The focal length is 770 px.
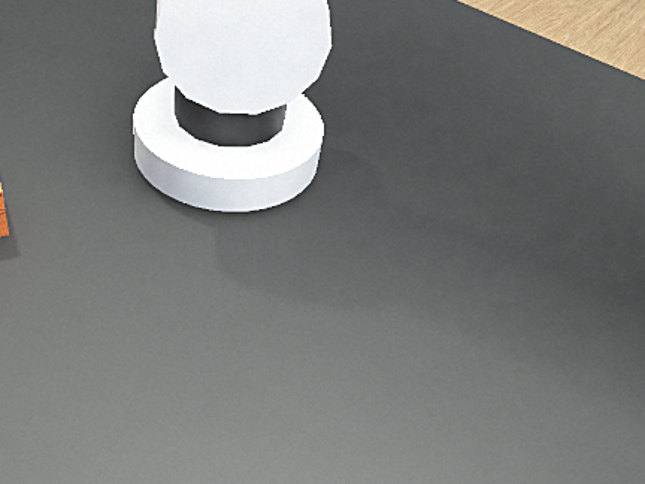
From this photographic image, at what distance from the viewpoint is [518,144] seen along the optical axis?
1.967 ft

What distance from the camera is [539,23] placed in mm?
2276

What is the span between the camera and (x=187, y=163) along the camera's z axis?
46.8cm

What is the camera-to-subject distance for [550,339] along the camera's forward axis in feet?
1.494

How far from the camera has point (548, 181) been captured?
569 millimetres

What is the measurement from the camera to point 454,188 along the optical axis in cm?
54.6
